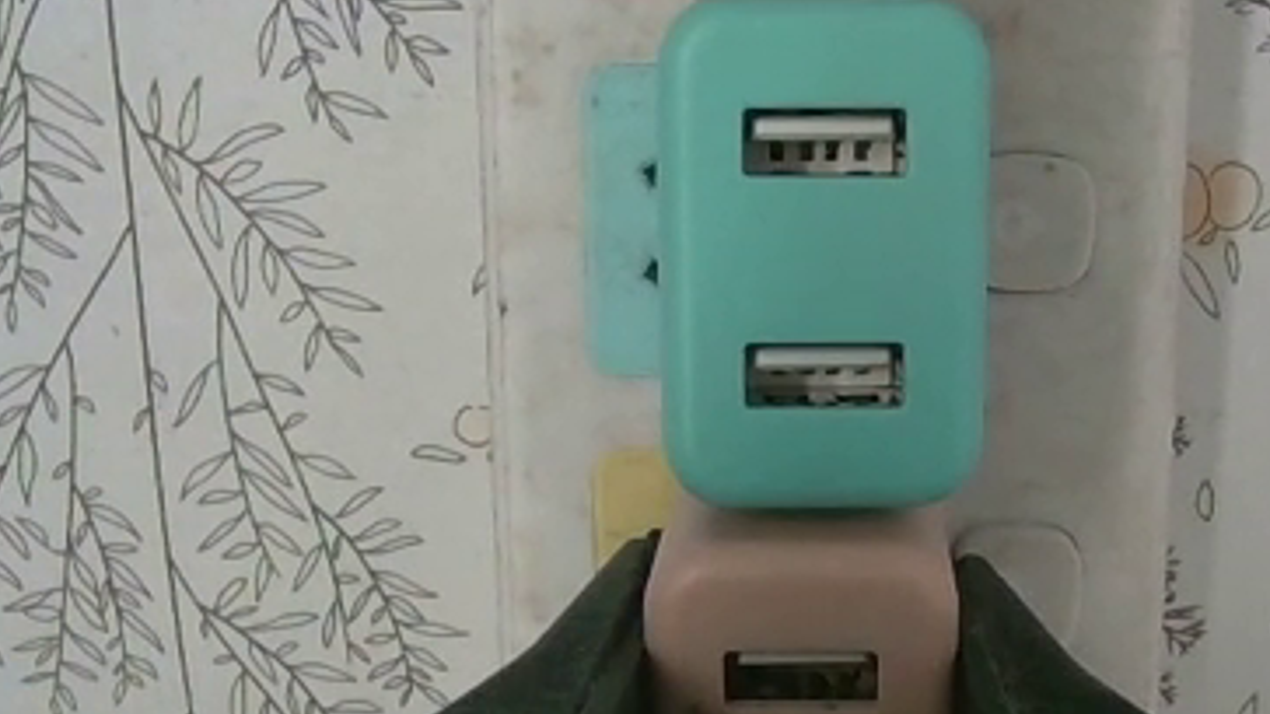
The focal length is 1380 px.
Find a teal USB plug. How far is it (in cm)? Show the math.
Position in the image: (827, 120)
Edges: (662, 252), (984, 252)
Apparent size = 984 - 662 = 322 px
True size: about 2.5 cm
Distance from the camera = focal length * true size / apparent size = 1380 * 2.5 / 322 = 10.7 cm
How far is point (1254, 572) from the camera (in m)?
0.192
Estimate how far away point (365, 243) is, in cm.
17.9
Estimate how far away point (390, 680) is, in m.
0.189
